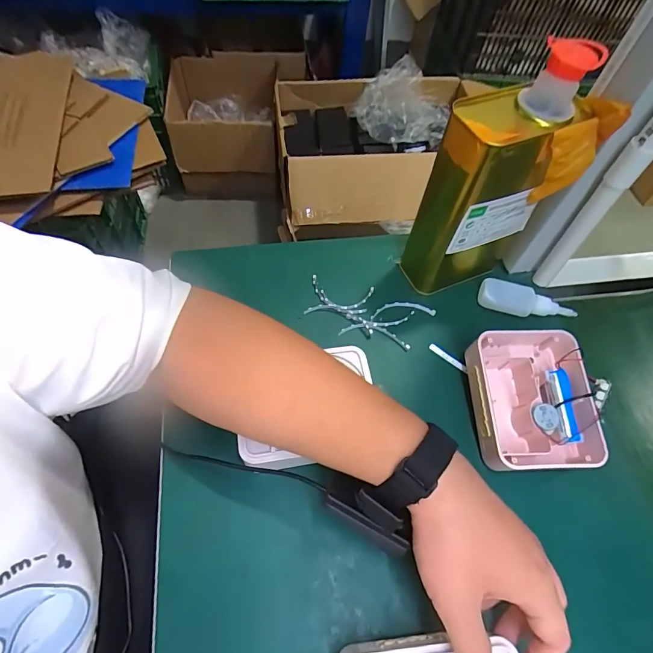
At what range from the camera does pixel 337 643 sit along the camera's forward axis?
312 millimetres

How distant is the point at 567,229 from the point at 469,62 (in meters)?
1.102

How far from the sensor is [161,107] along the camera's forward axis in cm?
124.3

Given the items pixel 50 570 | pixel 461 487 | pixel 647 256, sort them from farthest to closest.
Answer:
pixel 647 256 > pixel 50 570 > pixel 461 487

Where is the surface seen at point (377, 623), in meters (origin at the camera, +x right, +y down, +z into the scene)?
(0.040, 0.236, 0.322)

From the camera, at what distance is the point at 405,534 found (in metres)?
0.283

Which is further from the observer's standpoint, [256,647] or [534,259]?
[534,259]

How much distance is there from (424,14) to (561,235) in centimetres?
152.9

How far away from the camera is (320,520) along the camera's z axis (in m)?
0.355

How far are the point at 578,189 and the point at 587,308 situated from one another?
281 mm

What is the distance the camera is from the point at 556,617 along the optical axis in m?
0.263

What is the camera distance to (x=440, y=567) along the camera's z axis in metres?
0.257

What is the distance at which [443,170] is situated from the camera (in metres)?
0.386

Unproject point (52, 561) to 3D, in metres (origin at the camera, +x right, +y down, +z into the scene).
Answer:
(-0.205, 0.175, 0.302)

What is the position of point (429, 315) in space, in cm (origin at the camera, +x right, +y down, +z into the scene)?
(11.8, -1.3, 46.2)

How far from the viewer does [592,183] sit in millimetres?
376

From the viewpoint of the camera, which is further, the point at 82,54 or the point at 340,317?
the point at 82,54

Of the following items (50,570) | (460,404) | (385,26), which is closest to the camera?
(50,570)

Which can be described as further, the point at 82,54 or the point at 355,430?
the point at 82,54

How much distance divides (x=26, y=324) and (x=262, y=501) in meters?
0.231

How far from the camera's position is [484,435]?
37.4 cm

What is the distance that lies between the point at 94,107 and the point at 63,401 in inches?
41.92

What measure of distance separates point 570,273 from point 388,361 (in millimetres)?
361
